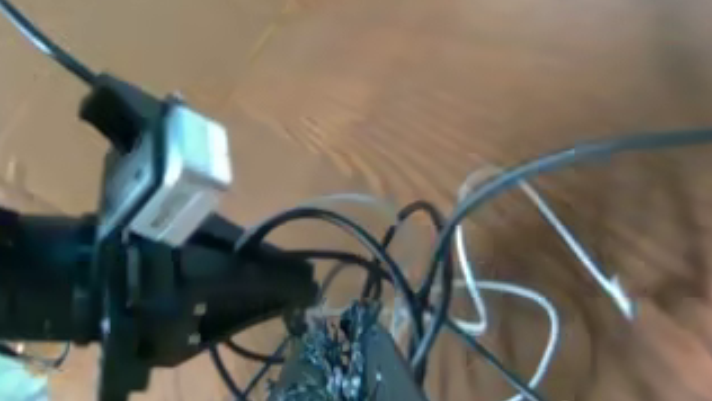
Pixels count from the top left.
- Pixel column 647, row 25 or pixel column 670, row 366: which one is nearer the camera?
= pixel column 670, row 366
- State how much farther from the camera pixel column 361, row 215 is than pixel column 555, row 366. [centimetres]
= 20.9
- Checking: how far is pixel column 122, row 107 from my camera right now? [centimetres]
= 28.9
- Taking 20 cm as the threshold, is pixel column 39, row 282 beyond it from the camera?
= Yep
- dist pixel column 647, row 25 to pixel column 530, row 323? [centimetres]
= 19.2
